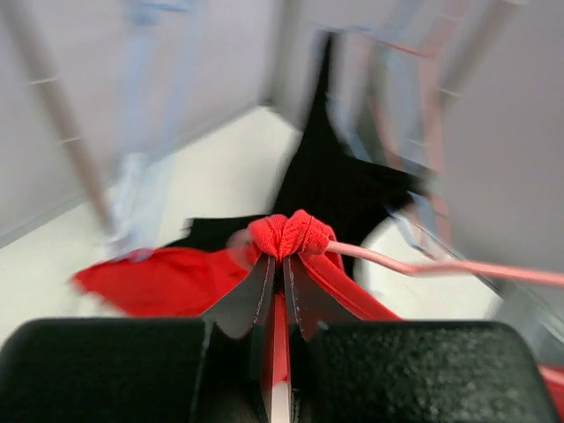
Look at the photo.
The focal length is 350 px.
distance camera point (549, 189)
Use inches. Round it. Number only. 23
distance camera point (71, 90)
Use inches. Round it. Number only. 21
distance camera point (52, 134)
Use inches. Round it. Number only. 22
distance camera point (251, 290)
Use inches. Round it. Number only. 4
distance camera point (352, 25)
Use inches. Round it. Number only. 27
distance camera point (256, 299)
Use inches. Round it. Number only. 4
